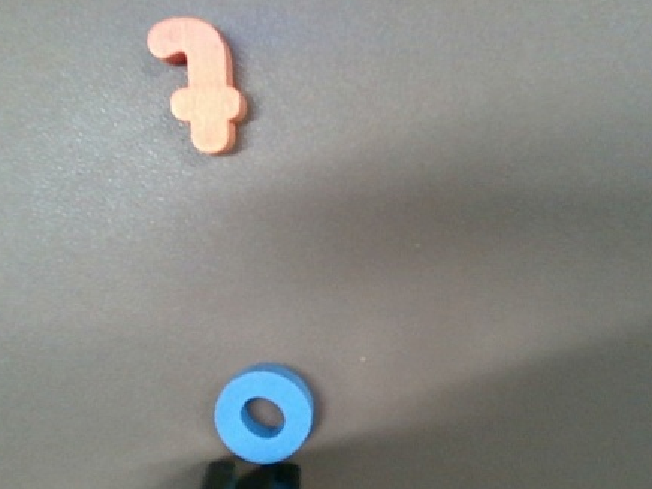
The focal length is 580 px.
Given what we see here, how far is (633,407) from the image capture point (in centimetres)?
14.6

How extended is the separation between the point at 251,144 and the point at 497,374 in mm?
84

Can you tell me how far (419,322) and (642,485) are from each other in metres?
0.072

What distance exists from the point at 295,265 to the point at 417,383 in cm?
4.4

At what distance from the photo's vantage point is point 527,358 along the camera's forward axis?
14.6cm

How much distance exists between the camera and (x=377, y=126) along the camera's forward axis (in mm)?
142

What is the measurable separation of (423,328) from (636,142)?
0.065m

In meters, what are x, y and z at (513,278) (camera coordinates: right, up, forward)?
(0.046, -0.009, 0.144)

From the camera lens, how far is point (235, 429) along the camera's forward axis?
0.145 metres

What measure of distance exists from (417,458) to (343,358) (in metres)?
0.034

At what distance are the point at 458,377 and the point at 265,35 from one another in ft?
0.317

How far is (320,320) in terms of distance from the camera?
14.8 cm

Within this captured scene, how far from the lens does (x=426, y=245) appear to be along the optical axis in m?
0.144

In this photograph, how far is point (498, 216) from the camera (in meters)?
0.143

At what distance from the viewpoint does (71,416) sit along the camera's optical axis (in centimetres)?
15.4

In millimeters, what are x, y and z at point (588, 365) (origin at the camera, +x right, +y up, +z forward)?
(65, -30, 146)

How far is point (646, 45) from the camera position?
0.450ft

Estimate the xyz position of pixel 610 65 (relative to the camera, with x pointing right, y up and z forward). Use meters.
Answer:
(0.065, 0.041, 0.138)
